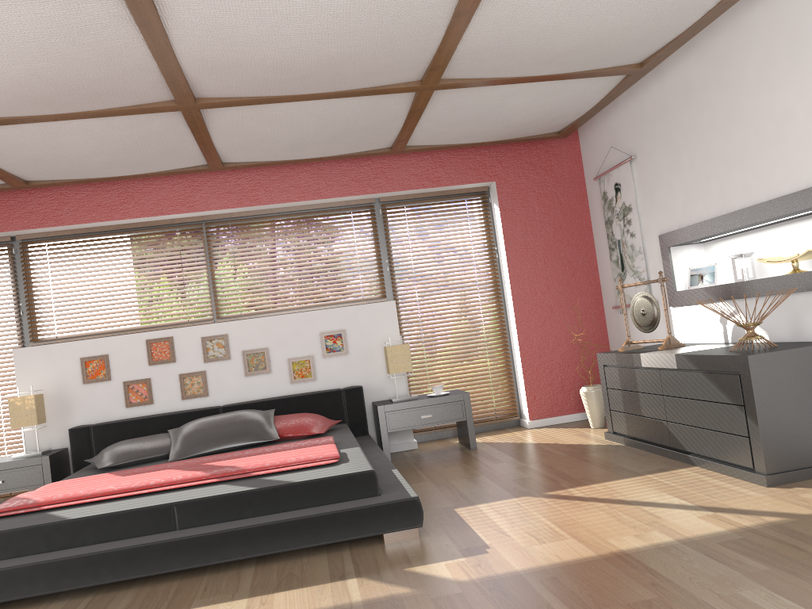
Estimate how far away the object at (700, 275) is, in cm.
472.3
